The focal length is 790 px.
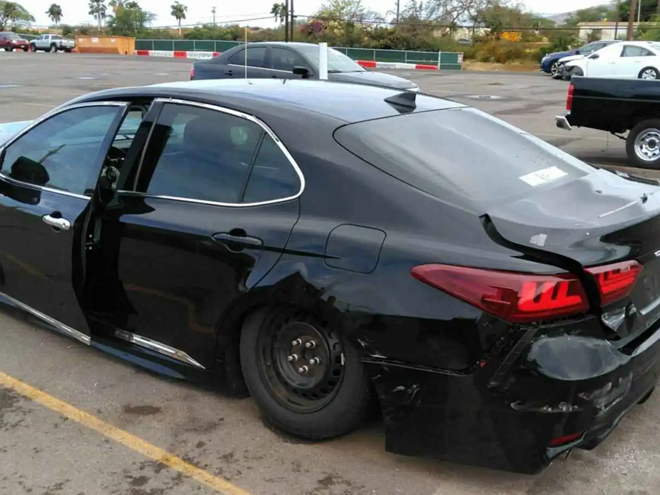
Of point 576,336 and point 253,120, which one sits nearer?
point 576,336

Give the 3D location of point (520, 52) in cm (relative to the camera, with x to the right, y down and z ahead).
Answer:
(1165, -1190, 4930)

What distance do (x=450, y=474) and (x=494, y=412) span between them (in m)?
0.57

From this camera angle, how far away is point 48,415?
3.99 m

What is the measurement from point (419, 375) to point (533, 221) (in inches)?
30.8

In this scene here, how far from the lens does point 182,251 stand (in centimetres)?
383

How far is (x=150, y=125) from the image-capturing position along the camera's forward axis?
4.16 meters

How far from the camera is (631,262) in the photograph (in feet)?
10.4

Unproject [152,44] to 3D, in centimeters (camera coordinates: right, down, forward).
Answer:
(-1335, -1518, 6006)

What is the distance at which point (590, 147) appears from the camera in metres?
13.5

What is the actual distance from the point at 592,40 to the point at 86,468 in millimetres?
56039

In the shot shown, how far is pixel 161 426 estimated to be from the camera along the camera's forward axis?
12.8ft

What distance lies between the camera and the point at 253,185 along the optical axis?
3.74 meters

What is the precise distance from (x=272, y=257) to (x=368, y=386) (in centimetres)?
71

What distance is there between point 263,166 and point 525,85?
2829 cm

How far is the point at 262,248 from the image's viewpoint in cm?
355

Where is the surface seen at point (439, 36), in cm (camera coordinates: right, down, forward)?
(804, -1538, 5898)

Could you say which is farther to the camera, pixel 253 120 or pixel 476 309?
pixel 253 120

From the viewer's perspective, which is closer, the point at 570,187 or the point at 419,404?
the point at 419,404

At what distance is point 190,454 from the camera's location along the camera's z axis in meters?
3.64

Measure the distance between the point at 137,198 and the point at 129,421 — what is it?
1142 mm
